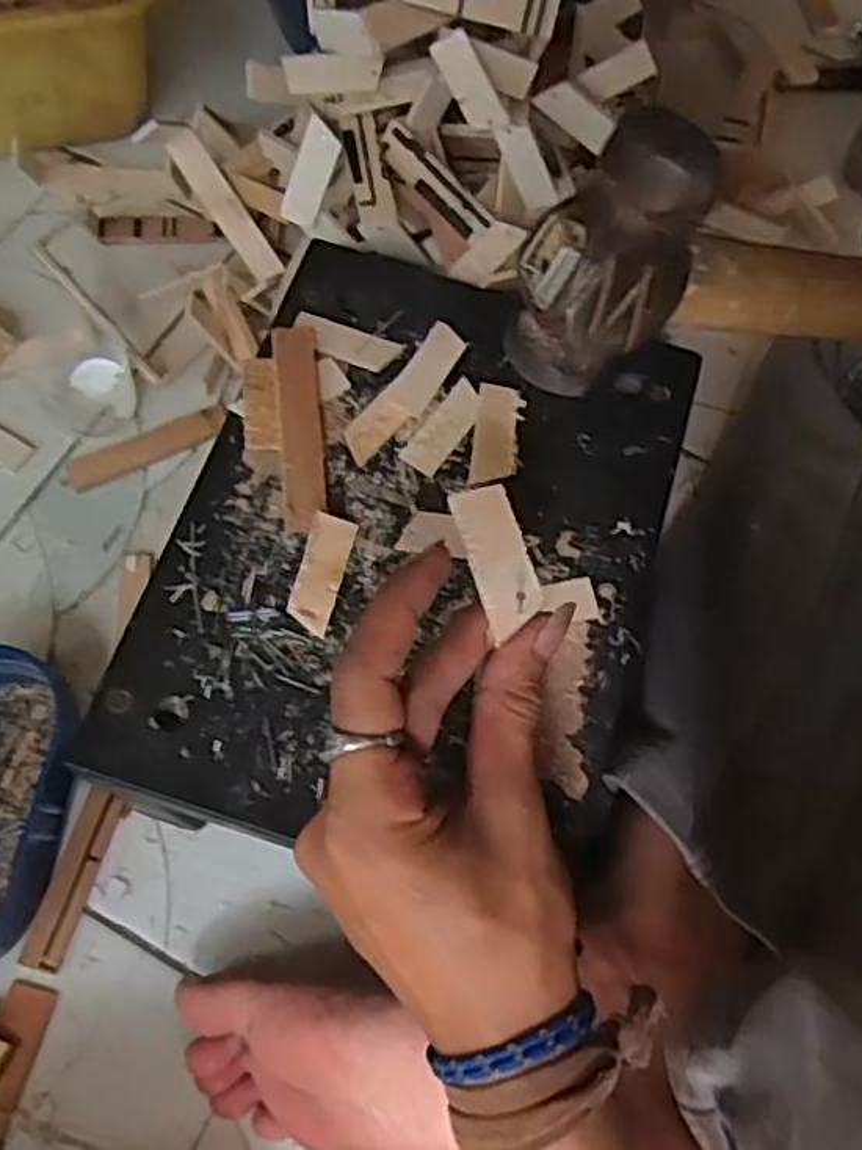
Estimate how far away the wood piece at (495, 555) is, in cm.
29.5
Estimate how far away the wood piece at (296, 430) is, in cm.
41.4
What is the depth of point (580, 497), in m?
0.390
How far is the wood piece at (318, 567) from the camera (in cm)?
38.8
